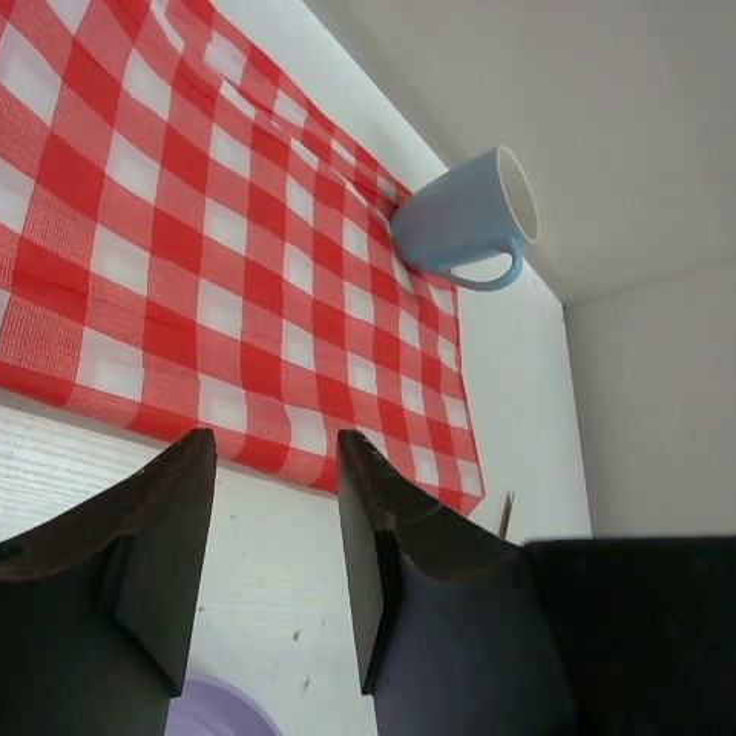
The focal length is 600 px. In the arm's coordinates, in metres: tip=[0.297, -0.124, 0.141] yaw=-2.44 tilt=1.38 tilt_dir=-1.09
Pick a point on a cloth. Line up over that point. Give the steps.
Cloth: pixel (167, 261)
Spot straight below the gripper: (30, 508)
Error right in the image: about 0.042 m
Error up in the image: about 0.127 m
Image right, in the arm's axes = (cos(yaw), sin(yaw)) = (cos(-2.44), sin(-2.44)) = (-0.764, -0.645)
Image up, in the arm's axes = (-sin(yaw), cos(yaw)) = (0.645, -0.764)
Move = error right * image right + error up * image up = 0.042 * (-0.764, -0.645) + 0.127 * (0.645, -0.764) = (0.050, -0.124) m
New position = tip + move = (0.297, -0.124) + (0.050, -0.124) = (0.347, -0.248) m
Length of the move = sqrt(0.050^2 + (-0.124)^2) = 0.134 m
Lined up before moving (within 0.02 m)? 0.134 >= 0.02, so no
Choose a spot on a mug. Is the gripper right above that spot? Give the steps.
Mug: pixel (465, 215)
Spot straight below the gripper: (30, 508)
Error right in the image: about 0.266 m
Error up in the image: about 0.251 m
Image right, in the arm's axes = (cos(yaw), sin(yaw)) = (cos(-2.44), sin(-2.44)) = (-0.764, -0.645)
Image up, in the arm's axes = (-sin(yaw), cos(yaw)) = (0.645, -0.764)
Move = error right * image right + error up * image up = 0.266 * (-0.764, -0.645) + 0.251 * (0.645, -0.764) = (-0.041, -0.363) m
New position = tip + move = (0.297, -0.124) + (-0.041, -0.363) = (0.256, -0.487) m
Length of the move = sqrt((-0.041)^2 + (-0.363)^2) = 0.365 m
Lined up (within 0.02 m)? 0.365 >= 0.02, so no
